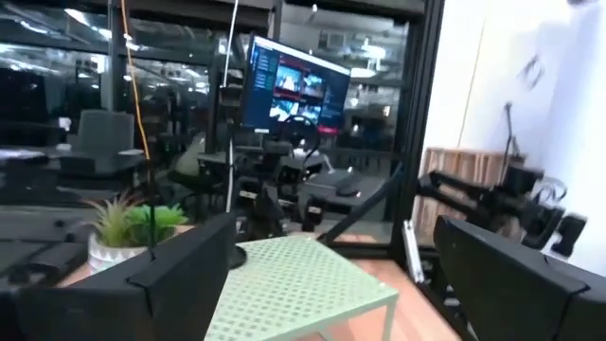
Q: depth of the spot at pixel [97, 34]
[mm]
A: The depth of the spot at pixel [97, 34] is 3202mm.
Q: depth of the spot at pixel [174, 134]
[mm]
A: The depth of the spot at pixel [174, 134] is 3371mm.
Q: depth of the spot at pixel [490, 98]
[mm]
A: The depth of the spot at pixel [490, 98] is 3095mm.
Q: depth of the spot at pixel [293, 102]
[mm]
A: The depth of the spot at pixel [293, 102] is 1323mm.
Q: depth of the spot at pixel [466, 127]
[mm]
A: The depth of the spot at pixel [466, 127] is 3364mm.
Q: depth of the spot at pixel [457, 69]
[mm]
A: The depth of the spot at pixel [457, 69] is 3115mm.
